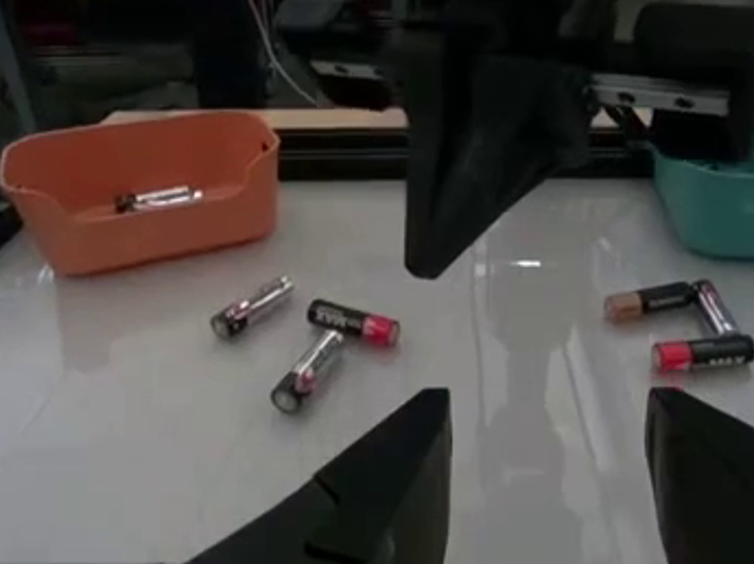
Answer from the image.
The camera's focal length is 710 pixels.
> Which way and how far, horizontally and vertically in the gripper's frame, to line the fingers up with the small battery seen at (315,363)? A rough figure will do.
Go 87 millimetres left and 87 millimetres down.
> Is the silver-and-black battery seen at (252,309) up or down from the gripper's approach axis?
Move down.
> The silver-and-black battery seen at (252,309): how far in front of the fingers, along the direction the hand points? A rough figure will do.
Around 253 millimetres to go.
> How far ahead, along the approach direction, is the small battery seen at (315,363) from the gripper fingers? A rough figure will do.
That'd be 205 millimetres.
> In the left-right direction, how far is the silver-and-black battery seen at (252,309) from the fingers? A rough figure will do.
About 131 millimetres left, I think.
